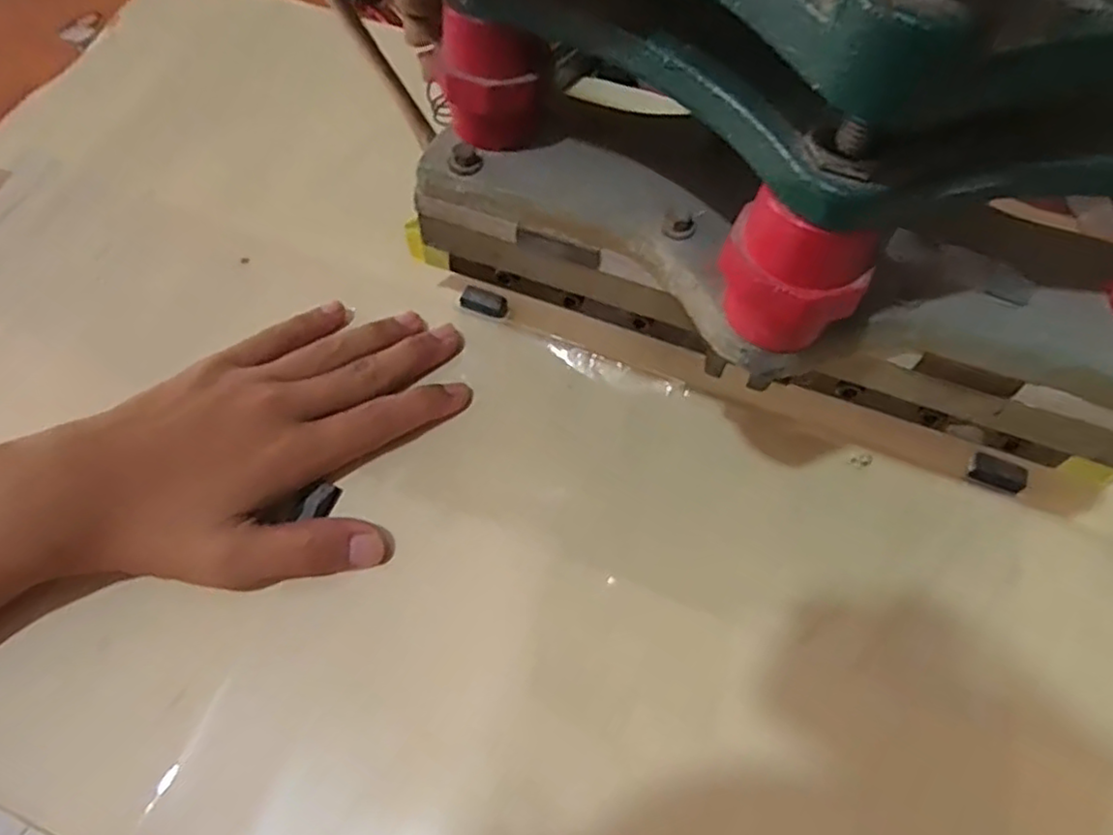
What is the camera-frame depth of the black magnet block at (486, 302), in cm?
35.8
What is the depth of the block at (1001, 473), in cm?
31.4
